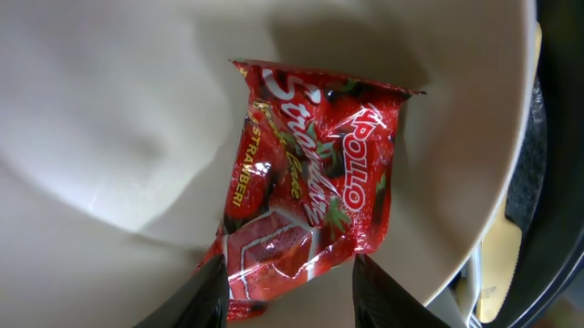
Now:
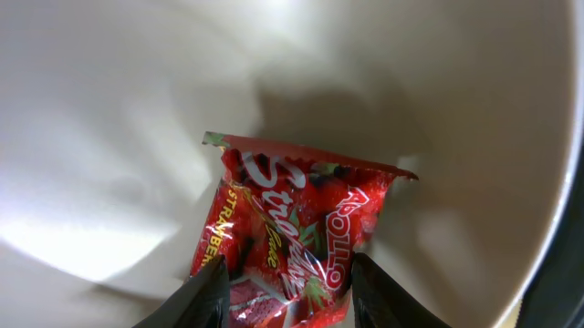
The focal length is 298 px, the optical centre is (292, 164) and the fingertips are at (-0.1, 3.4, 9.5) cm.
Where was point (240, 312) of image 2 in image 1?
[268, 243]
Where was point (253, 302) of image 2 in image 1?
[279, 231]
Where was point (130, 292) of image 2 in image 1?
[166, 241]
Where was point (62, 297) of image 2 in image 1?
[107, 245]
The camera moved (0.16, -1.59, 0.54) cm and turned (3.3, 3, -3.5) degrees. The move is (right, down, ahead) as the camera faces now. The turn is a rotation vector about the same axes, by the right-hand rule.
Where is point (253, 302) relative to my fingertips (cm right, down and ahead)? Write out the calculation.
Same point in image 1: (279, 231)
Lens distortion: small
With the camera's turn undone = (279, 231) rotated by (-3.3, -3, 3.5) degrees = (258, 248)
Parallax in y = 248 - 302 = -54 px
Pixels from centre = 248 - 164 = 84 px
Depth = (focal length · move down - pixels from centre · move ahead) / parallax = (298 · (-1.59) - 84 · 0.54) / (-54) = (-473.82 - 45.36) / (-54) = -519.18 / (-54) = 9.6 cm
Right of the camera = (x - centre x) · depth / focal length = (253 - 292) · 9.6 / 298 = -1.3 cm
Down from the camera = (y - centre y) · depth / focal length = (302 - 164) · 9.6 / 298 = 4.4 cm
From the fingertips = (right, down, depth) - fingertips = (-1.3, 4.4, 9.6) - (-0.1, 3.4, 9.5) = (-1.2, 1.0, 0.1) cm
Between the fingers? maybe
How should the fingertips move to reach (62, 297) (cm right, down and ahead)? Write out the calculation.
Same point in image 1: (107, 245)
Lens distortion: small
With the camera's turn undone = (107, 245) rotated by (-3.3, -3, 3.5) degrees = (76, 254)
Parallax in y = 254 - 297 = -43 px
Pixels from centre = 254 - 164 = 90 px
Depth = (focal length · move down - pixels from centre · move ahead) / parallax = (298 · (-1.59) - 90 · 0.54) / (-43) = (-473.82 - 48.6) / (-43) = -522.42 / (-43) = 12.1 cm
Right of the camera ≈ -9.5 cm
Down from the camera ≈ 5.5 cm
From the fingertips = (right, down, depth) - fingertips = (-9.5, 5.5, 12.1) - (-0.1, 3.4, 9.5) = (-9.4, 2.1, 2.6) cm
Between the fingers? no
